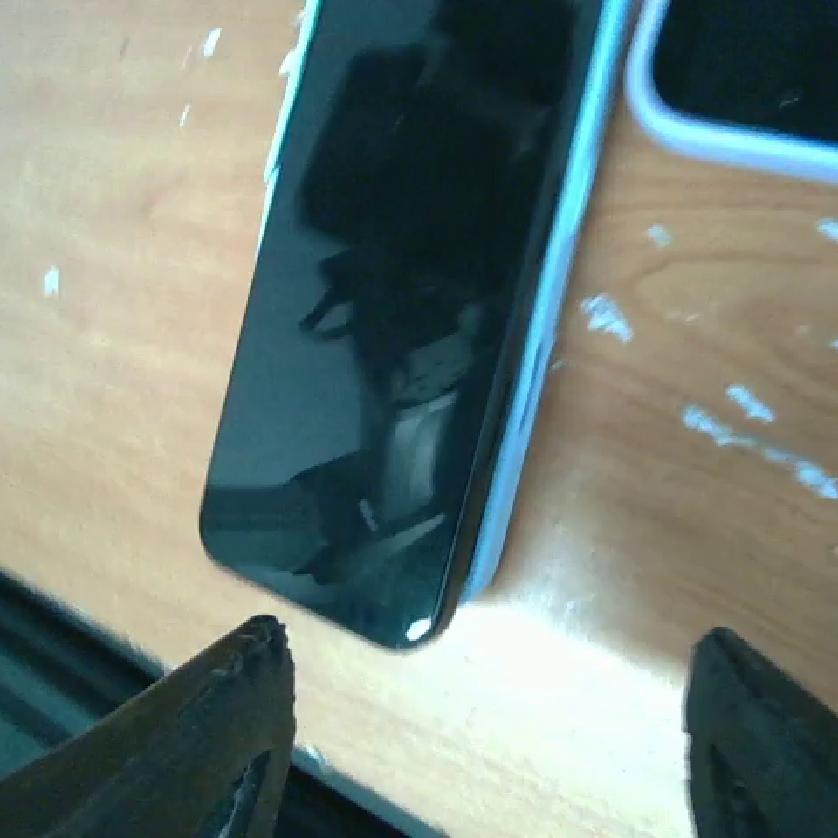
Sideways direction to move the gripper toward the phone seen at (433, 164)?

left

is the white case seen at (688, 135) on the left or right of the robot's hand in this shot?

right

